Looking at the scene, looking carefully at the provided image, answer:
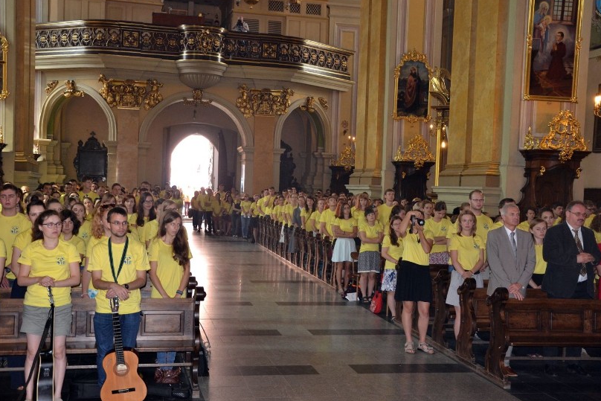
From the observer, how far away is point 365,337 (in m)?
9.65

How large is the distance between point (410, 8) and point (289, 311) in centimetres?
1005

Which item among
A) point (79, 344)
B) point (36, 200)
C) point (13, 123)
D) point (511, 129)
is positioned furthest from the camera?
point (13, 123)

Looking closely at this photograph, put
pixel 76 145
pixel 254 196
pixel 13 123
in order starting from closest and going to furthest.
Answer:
pixel 13 123 < pixel 254 196 < pixel 76 145

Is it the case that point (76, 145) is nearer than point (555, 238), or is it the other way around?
point (555, 238)

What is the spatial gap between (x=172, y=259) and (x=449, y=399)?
300cm

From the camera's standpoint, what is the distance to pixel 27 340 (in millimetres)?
6349

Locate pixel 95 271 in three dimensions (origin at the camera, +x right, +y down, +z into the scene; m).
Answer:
(-1.73, 0.60, 6.28)

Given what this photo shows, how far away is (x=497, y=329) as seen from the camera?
25.5ft

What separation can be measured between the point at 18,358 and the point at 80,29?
799 inches

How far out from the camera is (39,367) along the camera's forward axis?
19.5ft

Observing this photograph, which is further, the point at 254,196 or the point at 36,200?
the point at 254,196

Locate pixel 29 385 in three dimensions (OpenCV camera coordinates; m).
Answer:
(-2.25, 1.53, 6.15)

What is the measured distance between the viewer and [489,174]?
512 inches

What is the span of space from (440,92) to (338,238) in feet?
18.0

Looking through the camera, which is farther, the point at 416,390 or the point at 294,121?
the point at 294,121

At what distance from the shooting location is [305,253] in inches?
673

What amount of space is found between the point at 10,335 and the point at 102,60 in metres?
20.3

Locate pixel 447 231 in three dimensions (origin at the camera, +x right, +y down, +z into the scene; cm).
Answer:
(208, 44, 1051)

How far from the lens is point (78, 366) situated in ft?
21.7

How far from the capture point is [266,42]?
88.8 ft

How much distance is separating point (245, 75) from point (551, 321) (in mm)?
21110

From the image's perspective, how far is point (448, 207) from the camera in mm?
14211
